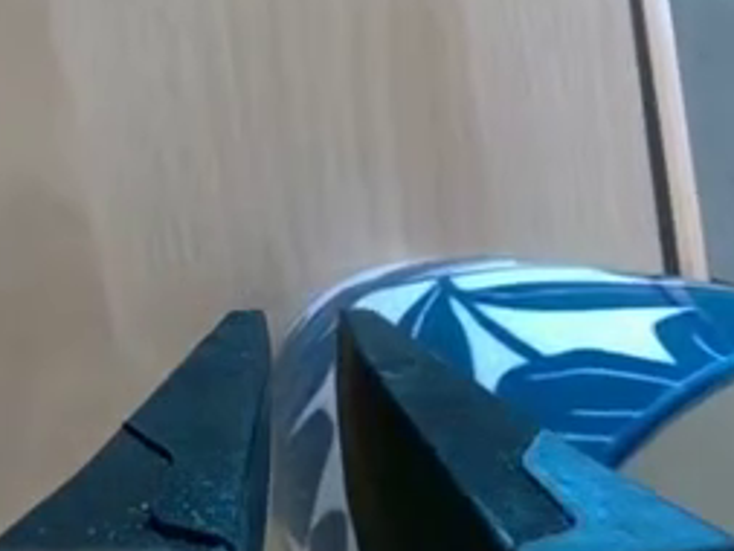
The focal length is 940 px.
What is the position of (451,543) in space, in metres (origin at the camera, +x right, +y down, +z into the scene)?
(0.006, 0.019, 0.071)

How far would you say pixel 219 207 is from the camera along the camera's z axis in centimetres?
19.0

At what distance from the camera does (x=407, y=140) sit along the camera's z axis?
0.670 ft

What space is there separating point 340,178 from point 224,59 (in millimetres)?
35

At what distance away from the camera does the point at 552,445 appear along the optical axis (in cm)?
7.6

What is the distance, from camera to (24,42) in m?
0.170

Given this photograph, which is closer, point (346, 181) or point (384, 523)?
point (384, 523)

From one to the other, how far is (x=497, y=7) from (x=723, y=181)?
3.915 feet

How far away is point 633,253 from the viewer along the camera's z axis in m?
0.231

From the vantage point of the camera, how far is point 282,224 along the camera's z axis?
0.196 meters

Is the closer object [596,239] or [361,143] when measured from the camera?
[361,143]

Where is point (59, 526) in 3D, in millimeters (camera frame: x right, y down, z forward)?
(-20, 16, 60)

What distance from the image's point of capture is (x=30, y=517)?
6.3cm

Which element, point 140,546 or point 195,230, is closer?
point 140,546

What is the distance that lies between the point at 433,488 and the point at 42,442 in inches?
5.15

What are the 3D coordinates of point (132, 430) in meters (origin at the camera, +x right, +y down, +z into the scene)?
(-0.019, 0.012, 0.075)

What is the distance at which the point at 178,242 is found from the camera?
0.616ft

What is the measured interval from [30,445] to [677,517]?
0.146m

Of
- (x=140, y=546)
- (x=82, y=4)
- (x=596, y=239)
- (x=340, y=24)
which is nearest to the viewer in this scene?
(x=140, y=546)

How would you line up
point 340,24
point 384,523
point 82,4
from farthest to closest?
point 340,24, point 82,4, point 384,523

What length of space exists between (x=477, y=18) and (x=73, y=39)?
0.087 metres

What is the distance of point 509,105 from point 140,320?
0.306 feet

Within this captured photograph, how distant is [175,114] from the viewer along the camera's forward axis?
0.603 ft
